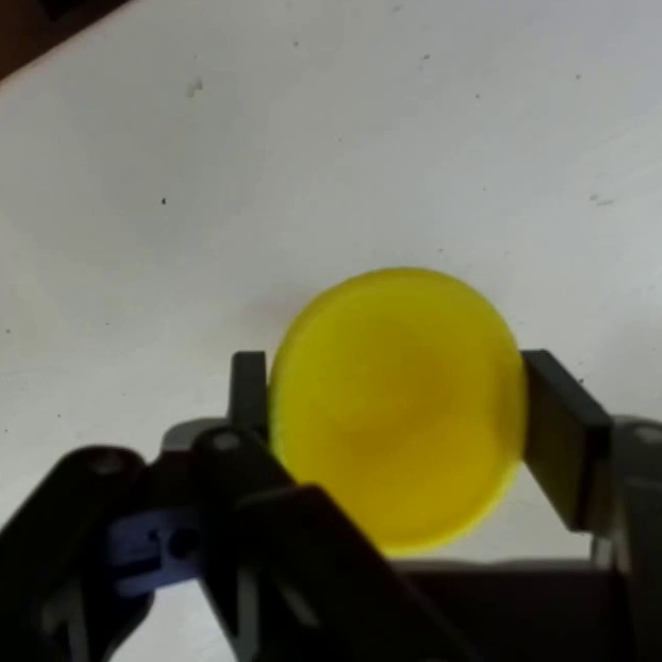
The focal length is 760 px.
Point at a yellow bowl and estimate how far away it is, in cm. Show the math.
Position in the image: (397, 374)
Endpoints: (302, 314), (507, 486)
Size in pixels = √((507 - 302)² + (486 - 314)²) = 268 px
True size ≈ 5.6 cm
Depth = focal length × true size / size in pixels = 760 × 5.6 / 268 = 15.9 cm
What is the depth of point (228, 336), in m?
0.26
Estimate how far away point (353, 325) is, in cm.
16.5
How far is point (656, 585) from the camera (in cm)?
8.3
